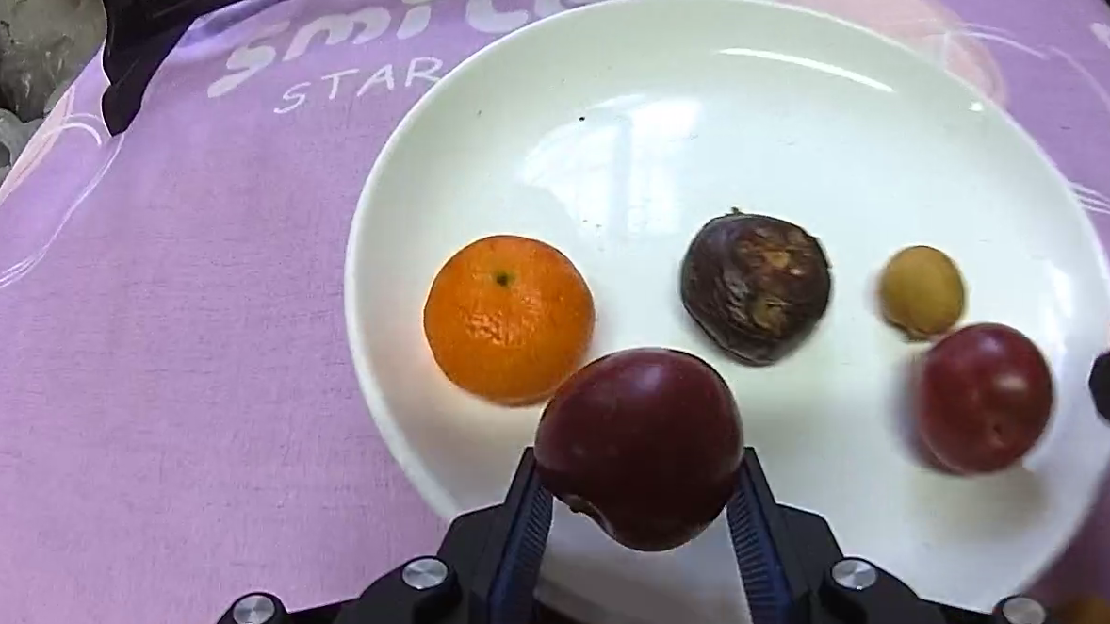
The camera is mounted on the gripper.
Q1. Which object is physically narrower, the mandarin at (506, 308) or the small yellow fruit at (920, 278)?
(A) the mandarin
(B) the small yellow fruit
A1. (B) the small yellow fruit

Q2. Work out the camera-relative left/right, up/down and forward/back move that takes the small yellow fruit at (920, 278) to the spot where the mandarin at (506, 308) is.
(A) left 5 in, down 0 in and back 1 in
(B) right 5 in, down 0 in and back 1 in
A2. (A) left 5 in, down 0 in and back 1 in

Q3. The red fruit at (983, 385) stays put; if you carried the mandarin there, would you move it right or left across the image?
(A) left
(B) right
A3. (B) right

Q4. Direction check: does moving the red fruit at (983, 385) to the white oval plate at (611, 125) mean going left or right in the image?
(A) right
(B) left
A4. (B) left

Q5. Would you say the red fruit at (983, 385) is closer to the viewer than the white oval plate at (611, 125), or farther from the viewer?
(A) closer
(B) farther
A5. (A) closer

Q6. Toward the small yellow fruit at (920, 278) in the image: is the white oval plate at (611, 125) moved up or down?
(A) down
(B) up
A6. (A) down

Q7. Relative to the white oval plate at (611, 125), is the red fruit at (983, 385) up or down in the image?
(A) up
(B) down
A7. (B) down

